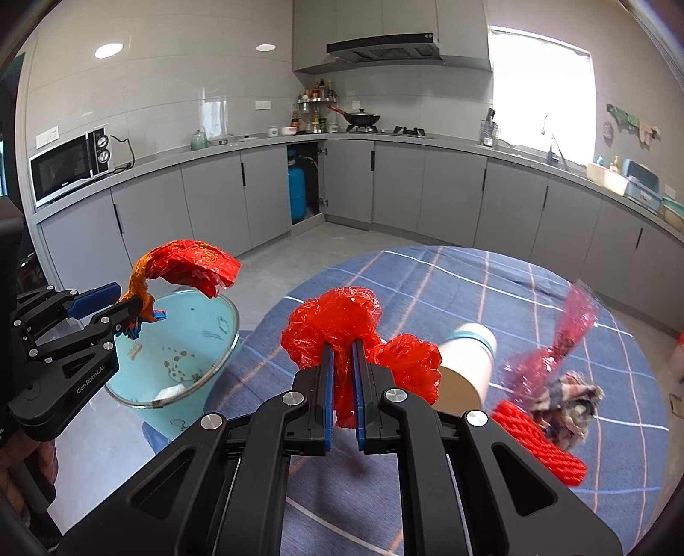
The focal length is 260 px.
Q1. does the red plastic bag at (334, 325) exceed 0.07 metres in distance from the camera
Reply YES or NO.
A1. YES

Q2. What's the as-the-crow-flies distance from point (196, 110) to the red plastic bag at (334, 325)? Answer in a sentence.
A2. It's about 2.08 metres.

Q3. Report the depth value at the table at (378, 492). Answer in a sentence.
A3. The depth is 0.14 metres.

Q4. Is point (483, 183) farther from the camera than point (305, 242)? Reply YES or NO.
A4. NO

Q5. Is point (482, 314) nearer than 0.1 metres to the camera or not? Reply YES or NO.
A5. NO

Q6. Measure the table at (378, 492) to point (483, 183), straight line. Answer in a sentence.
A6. I get 1.75 metres.

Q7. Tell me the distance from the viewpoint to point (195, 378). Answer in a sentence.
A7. The camera is 0.44 metres from point (195, 378).

